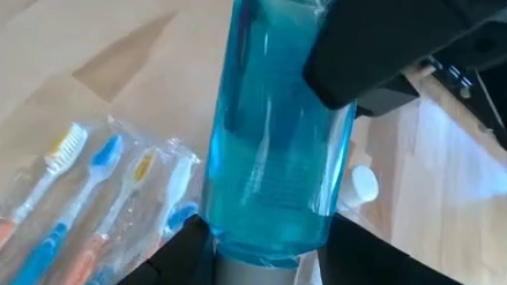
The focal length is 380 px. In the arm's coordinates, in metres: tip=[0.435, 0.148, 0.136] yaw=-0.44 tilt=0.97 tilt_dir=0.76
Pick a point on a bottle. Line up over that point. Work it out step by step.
Bottle: at (280, 136)
Going straight down, the gripper lands at: (270, 225)
Offset right in the picture ≈ -0.017 m, after correcting for the viewing angle (in raw pixels, the point is right of the landing spot)
Offset up in the picture ≈ 0.008 m
Picture right, in the arm's axes = (cos(yaw), sin(yaw)) = (cos(-0.44), sin(-0.44)) = (0.905, -0.426)
Picture up, in the arm's axes = (-sin(yaw), cos(yaw)) = (0.426, 0.905)
Move = offset right × picture right + offset up × picture up = -0.017 × (0.905, -0.426) + 0.008 × (0.426, 0.905) = (-0.012, 0.014) m
New position = tip + move = (0.435, 0.148) + (-0.012, 0.014) = (0.423, 0.162) m
Distance to move = √((-0.012)² + 0.014²) = 0.018 m
Lined up before the move (within 0.02 m)? 0.018 < 0.02, so yes
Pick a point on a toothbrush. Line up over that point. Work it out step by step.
Toothbrush: at (61, 156)
Going straight down, the gripper lands at: (270, 225)
Offset right in the picture ≈ -0.060 m
Offset up in the picture ≈ 0.073 m
Picture right, in the arm's axes = (cos(yaw), sin(yaw)) = (cos(-0.44), sin(-0.44)) = (0.905, -0.426)
Picture up, in the arm's axes = (-sin(yaw), cos(yaw)) = (0.426, 0.905)
Move = offset right × picture right + offset up × picture up = -0.060 × (0.905, -0.426) + 0.073 × (0.426, 0.905) = (-0.023, 0.092) m
New position = tip + move = (0.435, 0.148) + (-0.023, 0.092) = (0.412, 0.240) m
Distance to move = √((-0.023)² + 0.092²) = 0.095 m
Lined up before the move (within 0.02 m)? 0.095 ≥ 0.02, so no
